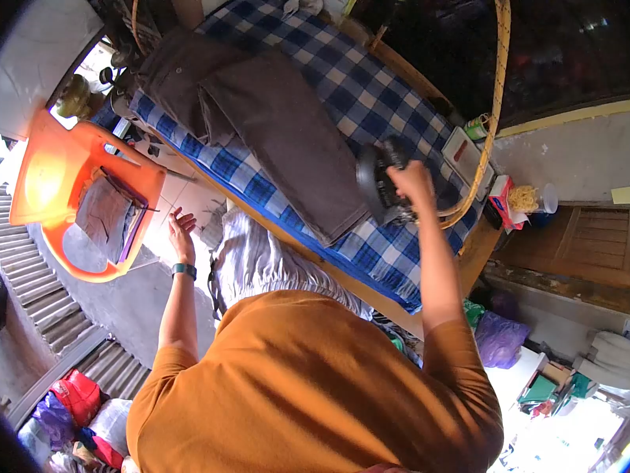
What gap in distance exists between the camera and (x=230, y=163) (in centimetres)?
49.2

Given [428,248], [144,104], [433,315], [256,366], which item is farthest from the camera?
[144,104]

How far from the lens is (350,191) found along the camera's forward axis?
1.800 feet

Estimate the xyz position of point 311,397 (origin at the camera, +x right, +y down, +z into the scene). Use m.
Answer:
(-0.005, 0.126, 0.160)

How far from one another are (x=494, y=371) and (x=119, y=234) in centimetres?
190.5

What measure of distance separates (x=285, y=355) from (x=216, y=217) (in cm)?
111.0

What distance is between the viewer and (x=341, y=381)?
182 mm

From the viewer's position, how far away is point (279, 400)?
15.9 cm

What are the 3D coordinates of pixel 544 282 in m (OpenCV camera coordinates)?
(1.294, 0.279, 0.891)

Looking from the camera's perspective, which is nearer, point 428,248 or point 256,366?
point 256,366

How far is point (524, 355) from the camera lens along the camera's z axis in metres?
0.857

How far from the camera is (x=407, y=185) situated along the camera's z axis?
444 millimetres

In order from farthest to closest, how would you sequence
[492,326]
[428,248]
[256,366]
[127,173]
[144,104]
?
[492,326] > [127,173] > [144,104] > [428,248] > [256,366]

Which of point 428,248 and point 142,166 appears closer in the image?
point 428,248

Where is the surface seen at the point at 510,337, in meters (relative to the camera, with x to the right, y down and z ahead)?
(1.051, 0.566, 0.918)

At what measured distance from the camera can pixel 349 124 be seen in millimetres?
534

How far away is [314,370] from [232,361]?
74 millimetres

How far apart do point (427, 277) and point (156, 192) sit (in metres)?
0.900

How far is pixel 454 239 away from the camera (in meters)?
0.600

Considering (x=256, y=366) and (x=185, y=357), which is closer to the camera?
(x=256, y=366)

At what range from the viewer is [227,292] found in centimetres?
39.9

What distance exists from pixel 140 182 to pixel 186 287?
52.4 cm

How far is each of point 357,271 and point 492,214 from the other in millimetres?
505
